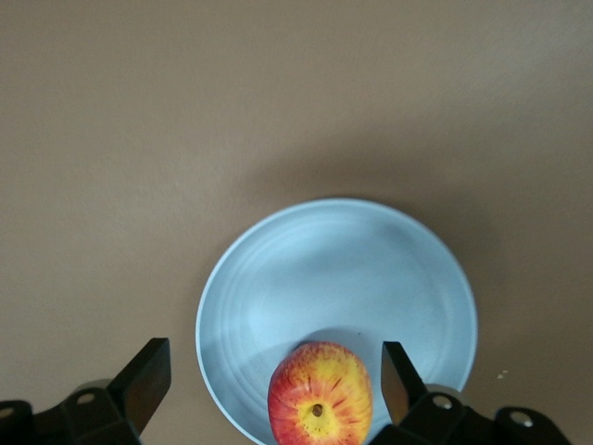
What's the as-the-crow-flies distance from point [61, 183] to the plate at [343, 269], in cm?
It comes to 22.0cm.

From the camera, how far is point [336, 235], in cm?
Maybe 26.3cm.

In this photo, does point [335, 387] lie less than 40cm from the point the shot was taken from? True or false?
True.

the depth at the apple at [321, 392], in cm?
Close to 22.6cm.

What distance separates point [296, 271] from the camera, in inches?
Somewhere near 10.6in.

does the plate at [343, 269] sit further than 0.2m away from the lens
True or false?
True.

